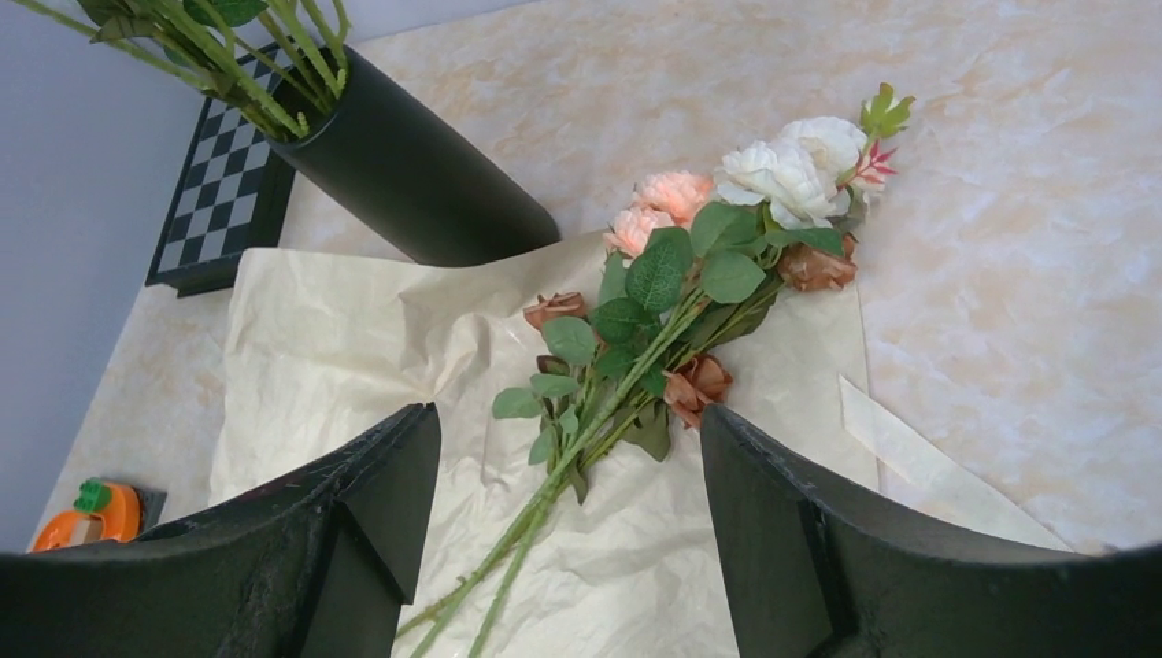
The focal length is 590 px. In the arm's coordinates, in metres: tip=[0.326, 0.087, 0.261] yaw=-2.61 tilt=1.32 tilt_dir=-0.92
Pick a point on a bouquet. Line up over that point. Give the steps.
Bouquet: at (732, 236)
Where the gripper would land: (743, 524)
Error right in the picture: about 0.022 m
Error up in the picture: about 0.156 m
Picture right, in the arm's axes = (cos(yaw), sin(yaw)) = (cos(-2.61), sin(-2.61)) = (-0.862, -0.507)
Picture up, in the arm's axes = (-sin(yaw), cos(yaw)) = (0.507, -0.862)
Move = error right * picture right + error up * picture up = 0.022 * (-0.862, -0.507) + 0.156 * (0.507, -0.862) = (0.060, -0.146) m
New position = tip + move = (0.326, 0.087) + (0.060, -0.146) = (0.386, -0.059) m
Length of the move = sqrt(0.060^2 + (-0.146)^2) = 0.158 m
Already lined up (within 0.02 m)? 0.158 >= 0.02, so no
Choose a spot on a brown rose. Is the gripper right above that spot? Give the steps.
Brown rose: at (699, 383)
Where the gripper would land: (743, 524)
Error right in the picture: about -0.014 m
Error up in the picture: about 0.083 m
Picture right, in the arm's axes = (cos(yaw), sin(yaw)) = (cos(-2.61), sin(-2.61)) = (-0.862, -0.507)
Picture up, in the arm's axes = (-sin(yaw), cos(yaw)) = (0.507, -0.862)
Move = error right * picture right + error up * picture up = -0.014 * (-0.862, -0.507) + 0.083 * (0.507, -0.862) = (0.054, -0.064) m
New position = tip + move = (0.326, 0.087) + (0.054, -0.064) = (0.380, 0.023) m
Length of the move = sqrt(0.054^2 + (-0.064)^2) = 0.084 m
Lined up (within 0.02 m)? 0.084 >= 0.02, so no
